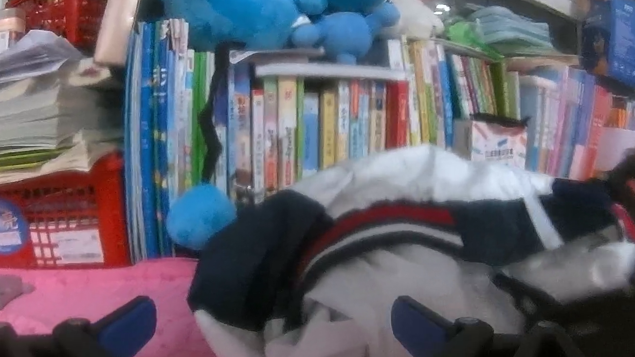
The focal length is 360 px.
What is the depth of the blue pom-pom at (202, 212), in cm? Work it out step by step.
True size ≈ 7.5 cm
Edges: (172, 239), (223, 194)
Size in the image = √((223 − 172)² + (239 − 194)²) = 68 px
Depth = focal length × true size / size in the image = 360 × 7.5 / 68 = 39.7 cm
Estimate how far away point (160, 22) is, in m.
0.349
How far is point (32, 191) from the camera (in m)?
0.360
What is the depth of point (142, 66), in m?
0.362
